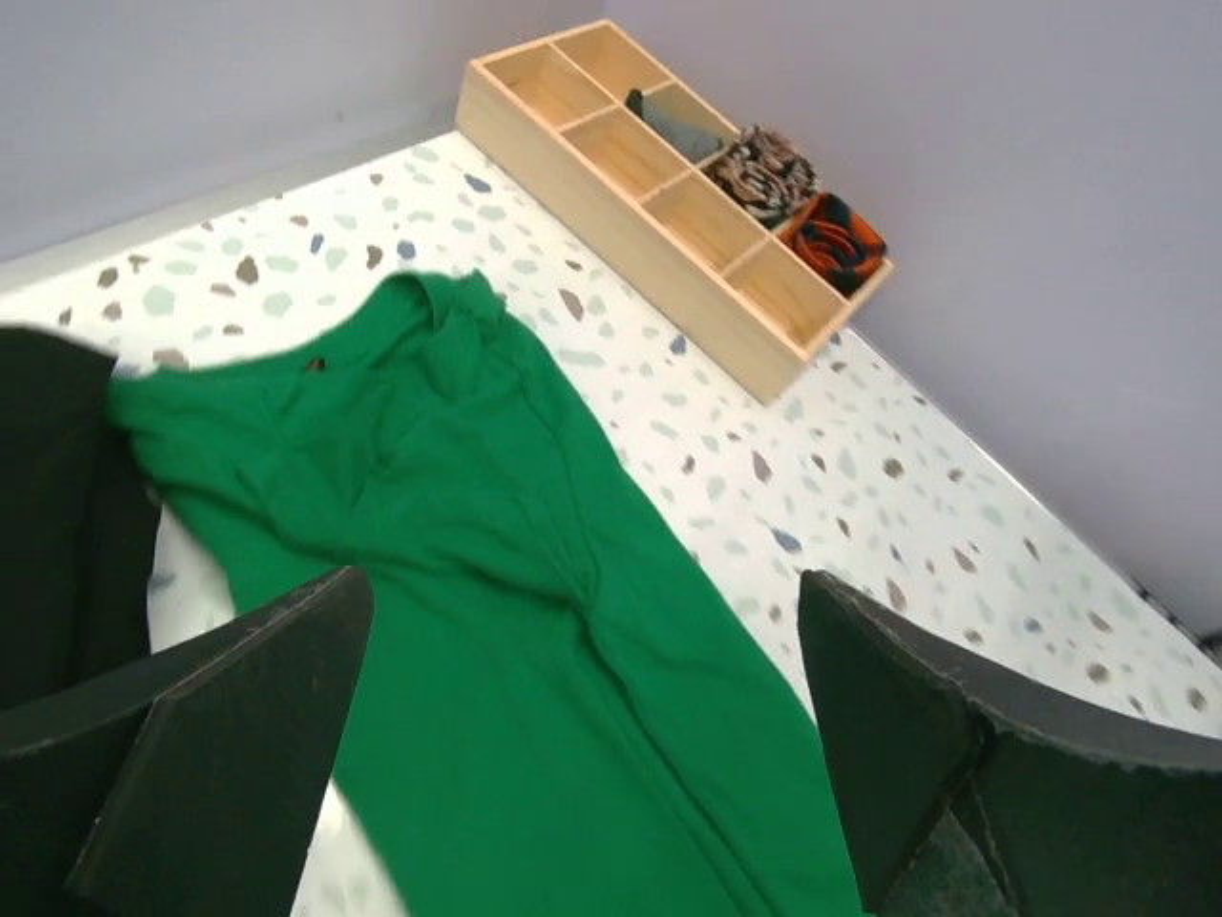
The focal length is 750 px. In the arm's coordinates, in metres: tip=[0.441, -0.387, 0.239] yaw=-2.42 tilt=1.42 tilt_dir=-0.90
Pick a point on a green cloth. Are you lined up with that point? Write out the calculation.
Green cloth: pixel (478, 554)
Going straight down, the gripper lands at: (435, 780)
Error right in the picture ≈ 0.007 m
Error up in the picture ≈ 0.105 m
Picture right, in the arm's axes = (cos(yaw), sin(yaw)) = (cos(-2.42), sin(-2.42)) = (-0.751, -0.661)
Picture up, in the arm's axes = (-sin(yaw), cos(yaw)) = (0.661, -0.751)
Move = error right × picture right + error up × picture up = 0.007 × (-0.751, -0.661) + 0.105 × (0.661, -0.751) = (0.064, -0.083) m
New position = tip + move = (0.441, -0.387) + (0.064, -0.083) = (0.505, -0.470) m
Length of the move = √(0.064² + (-0.083)²) = 0.105 m
Lined up (within 0.02 m)? 0.105 ≥ 0.02, so no
